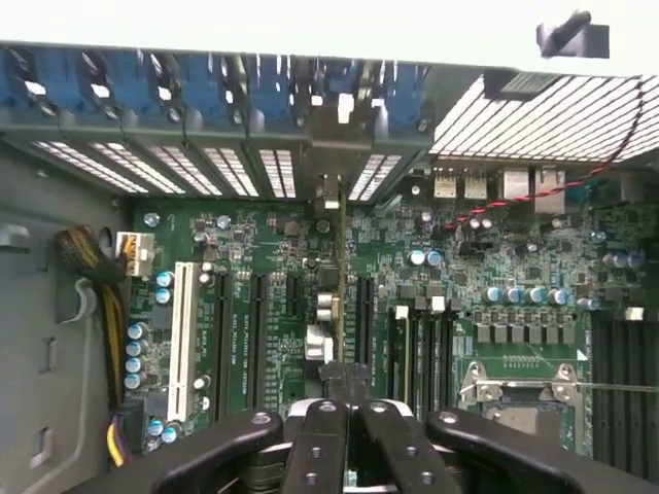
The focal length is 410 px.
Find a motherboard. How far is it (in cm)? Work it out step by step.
Position in the image: (467, 316)
Edges: (130, 311), (590, 315)
Span in pixels = √((590 − 130)² + (315 − 311)²) = 460 px
True span ≈ 27.5 cm
Distance from the camera = focal length × true span ÷ span in pixels = 410 × 27.5 ÷ 460 = 24.5 cm
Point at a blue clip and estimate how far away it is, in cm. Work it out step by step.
Position in the image: (63, 74)
Edges: (43, 85), (87, 73)
Span in pixels = √((87 − 43)² + (85 − 73)²) = 46 px
True span ≈ 1.4 cm
Distance from the camera = focal length × true span ÷ span in pixels = 410 × 1.4 ÷ 46 = 12.5 cm
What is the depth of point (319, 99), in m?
0.132
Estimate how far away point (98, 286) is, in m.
0.201
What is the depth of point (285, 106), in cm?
12.7
